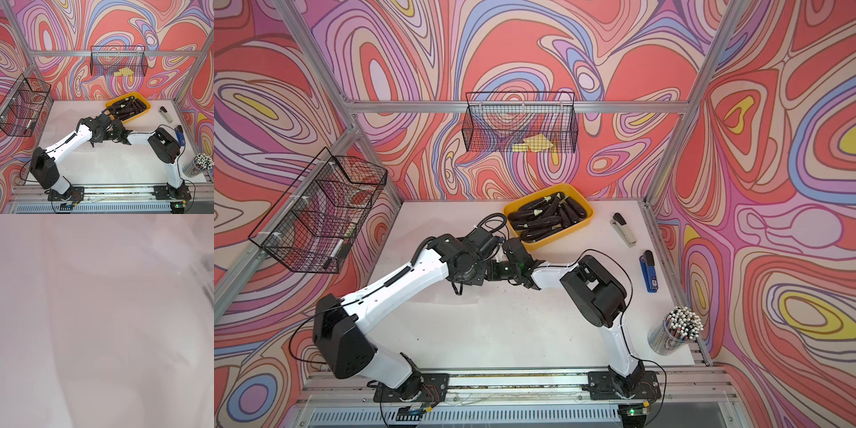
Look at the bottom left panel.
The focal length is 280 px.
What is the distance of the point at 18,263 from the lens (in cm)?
30.0

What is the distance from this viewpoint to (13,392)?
0.33 metres

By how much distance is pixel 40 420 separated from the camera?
0.32m

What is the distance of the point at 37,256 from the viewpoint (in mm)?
288

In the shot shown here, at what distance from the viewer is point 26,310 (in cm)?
30.6

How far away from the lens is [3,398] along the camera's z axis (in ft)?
1.11

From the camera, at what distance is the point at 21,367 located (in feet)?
1.06

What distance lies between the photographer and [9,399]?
0.34m

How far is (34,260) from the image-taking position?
290 millimetres
